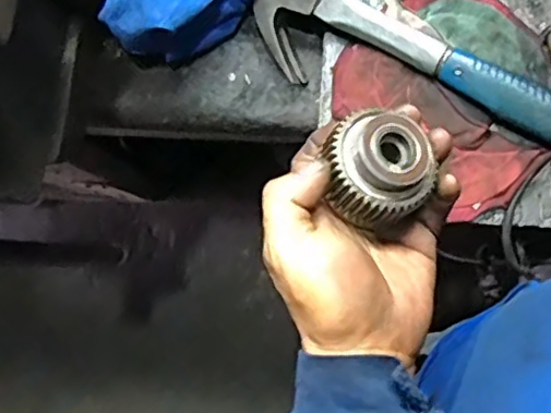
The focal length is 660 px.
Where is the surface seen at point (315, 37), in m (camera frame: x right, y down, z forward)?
(0.034, -0.140, 0.537)

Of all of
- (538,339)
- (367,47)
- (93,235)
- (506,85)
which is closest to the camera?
(538,339)

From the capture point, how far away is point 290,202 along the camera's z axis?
0.342 m

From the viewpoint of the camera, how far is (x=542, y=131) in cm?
44.2

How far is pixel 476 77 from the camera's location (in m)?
0.454

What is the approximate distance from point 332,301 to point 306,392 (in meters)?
0.050

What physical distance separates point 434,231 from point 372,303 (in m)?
0.071

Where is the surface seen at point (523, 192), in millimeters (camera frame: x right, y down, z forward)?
(182, -11, 473)

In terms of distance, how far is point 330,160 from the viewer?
35.1 centimetres

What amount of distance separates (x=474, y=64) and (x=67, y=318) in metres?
1.114

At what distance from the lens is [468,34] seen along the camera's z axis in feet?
1.567

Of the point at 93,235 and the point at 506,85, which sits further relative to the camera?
the point at 93,235

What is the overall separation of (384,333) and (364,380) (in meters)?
0.025

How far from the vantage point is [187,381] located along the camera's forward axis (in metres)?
1.382

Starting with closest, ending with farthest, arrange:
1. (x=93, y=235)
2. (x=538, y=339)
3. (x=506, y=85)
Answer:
(x=538, y=339) < (x=506, y=85) < (x=93, y=235)

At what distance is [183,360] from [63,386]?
9.89 inches

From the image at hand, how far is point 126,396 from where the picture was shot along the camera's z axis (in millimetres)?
1399

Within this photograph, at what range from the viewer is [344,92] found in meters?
0.497

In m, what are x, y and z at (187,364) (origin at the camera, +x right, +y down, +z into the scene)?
(-0.168, 0.306, 1.389)

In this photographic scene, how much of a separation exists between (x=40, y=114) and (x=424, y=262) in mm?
286

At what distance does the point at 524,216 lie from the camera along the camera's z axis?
0.474 metres

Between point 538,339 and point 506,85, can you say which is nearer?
point 538,339
